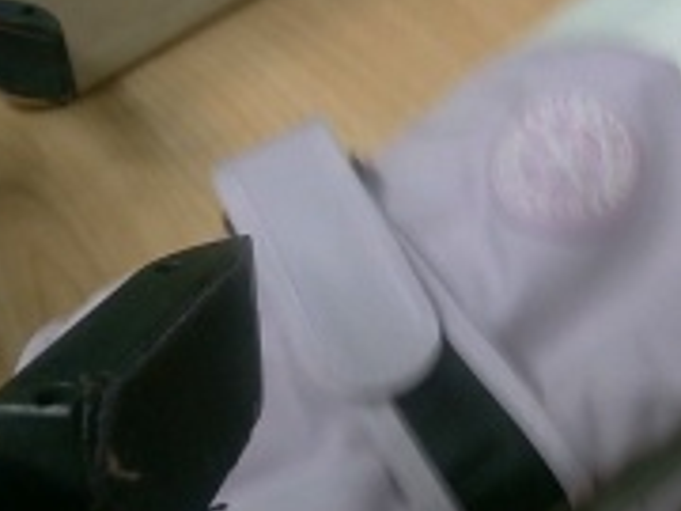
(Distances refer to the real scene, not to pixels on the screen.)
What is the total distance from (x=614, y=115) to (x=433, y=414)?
0.219ft

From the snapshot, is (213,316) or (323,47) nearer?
(213,316)

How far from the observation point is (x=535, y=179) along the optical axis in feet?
0.494

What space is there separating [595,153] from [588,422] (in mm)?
50

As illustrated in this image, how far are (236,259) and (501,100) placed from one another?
9.3 cm

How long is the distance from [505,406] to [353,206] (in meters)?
0.050

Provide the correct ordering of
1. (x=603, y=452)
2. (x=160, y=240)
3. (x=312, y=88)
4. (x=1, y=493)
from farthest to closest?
(x=312, y=88), (x=160, y=240), (x=603, y=452), (x=1, y=493)

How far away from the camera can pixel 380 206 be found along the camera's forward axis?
16.3 centimetres

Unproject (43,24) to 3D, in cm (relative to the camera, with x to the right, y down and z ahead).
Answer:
(-7.4, -5.9, 22.7)

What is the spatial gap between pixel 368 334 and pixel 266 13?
0.215m

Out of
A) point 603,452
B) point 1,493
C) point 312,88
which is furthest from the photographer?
point 312,88

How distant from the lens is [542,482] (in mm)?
126

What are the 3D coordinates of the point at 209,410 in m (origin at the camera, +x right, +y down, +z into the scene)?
(-0.012, 0.015, 0.085)

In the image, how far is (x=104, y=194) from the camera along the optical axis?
289mm

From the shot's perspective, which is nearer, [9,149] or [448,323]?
[448,323]

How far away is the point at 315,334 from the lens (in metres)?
0.146

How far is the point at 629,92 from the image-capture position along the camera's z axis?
0.502ft

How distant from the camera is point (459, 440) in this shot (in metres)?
0.130

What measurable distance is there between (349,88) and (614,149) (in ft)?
0.506

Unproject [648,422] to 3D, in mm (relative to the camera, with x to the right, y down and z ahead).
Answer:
(52, 28, 132)

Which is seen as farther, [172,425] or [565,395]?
[565,395]

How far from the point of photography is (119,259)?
0.271 meters

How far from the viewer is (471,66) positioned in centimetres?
28.1
